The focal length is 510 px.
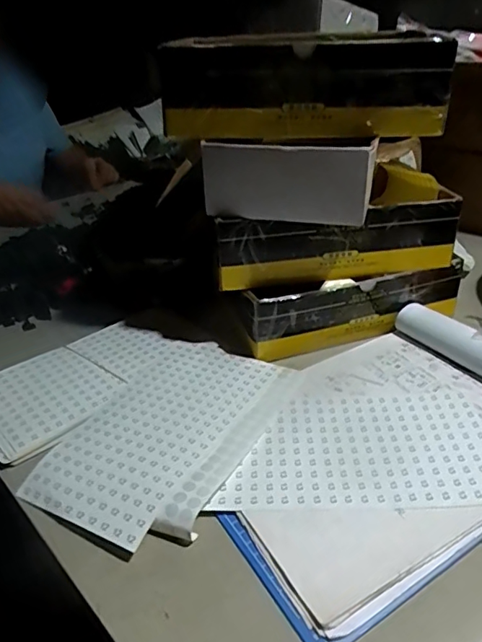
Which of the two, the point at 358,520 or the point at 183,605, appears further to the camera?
the point at 358,520

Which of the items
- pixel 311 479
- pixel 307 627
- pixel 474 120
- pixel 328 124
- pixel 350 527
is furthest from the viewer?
pixel 474 120

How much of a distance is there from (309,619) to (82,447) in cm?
22.0

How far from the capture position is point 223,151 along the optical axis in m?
0.43

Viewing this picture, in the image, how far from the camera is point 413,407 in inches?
17.64

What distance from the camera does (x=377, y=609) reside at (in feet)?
1.01

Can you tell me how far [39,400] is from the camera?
1.544 ft

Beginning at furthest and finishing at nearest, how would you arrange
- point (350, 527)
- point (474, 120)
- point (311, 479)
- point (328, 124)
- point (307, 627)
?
point (474, 120) → point (328, 124) → point (311, 479) → point (350, 527) → point (307, 627)

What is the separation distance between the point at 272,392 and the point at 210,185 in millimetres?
199

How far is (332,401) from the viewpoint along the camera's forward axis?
1.516ft

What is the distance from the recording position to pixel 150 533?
35.3 cm

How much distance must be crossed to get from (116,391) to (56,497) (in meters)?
0.12

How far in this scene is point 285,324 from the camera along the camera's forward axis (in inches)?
20.07

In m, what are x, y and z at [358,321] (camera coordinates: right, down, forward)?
(0.126, 0.000, 0.541)

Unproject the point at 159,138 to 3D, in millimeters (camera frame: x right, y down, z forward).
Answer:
(-206, -458, 1270)

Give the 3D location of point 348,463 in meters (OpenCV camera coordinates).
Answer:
(0.085, 0.114, 0.403)

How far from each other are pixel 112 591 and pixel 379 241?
38.1cm

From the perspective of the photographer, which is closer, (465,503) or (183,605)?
(183,605)

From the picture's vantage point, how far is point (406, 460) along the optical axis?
40.0 cm

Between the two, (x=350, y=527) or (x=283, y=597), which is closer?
(x=283, y=597)

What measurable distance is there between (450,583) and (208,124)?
0.40 m

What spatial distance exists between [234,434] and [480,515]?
191 mm

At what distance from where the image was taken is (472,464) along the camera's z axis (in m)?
0.39
